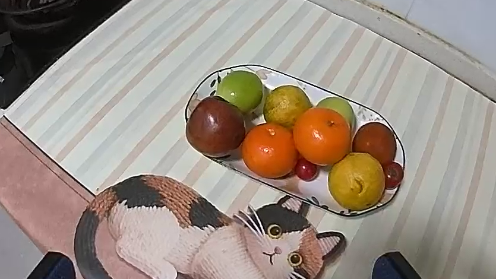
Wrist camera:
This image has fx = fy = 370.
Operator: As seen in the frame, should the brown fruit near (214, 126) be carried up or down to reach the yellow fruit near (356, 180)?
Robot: down
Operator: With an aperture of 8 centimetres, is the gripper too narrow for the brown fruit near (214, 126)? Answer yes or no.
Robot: no
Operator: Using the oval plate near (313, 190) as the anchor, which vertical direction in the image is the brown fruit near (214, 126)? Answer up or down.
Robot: up
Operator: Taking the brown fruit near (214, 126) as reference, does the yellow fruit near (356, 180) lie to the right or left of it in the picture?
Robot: right
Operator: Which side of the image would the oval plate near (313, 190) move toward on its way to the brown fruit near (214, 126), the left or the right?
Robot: left
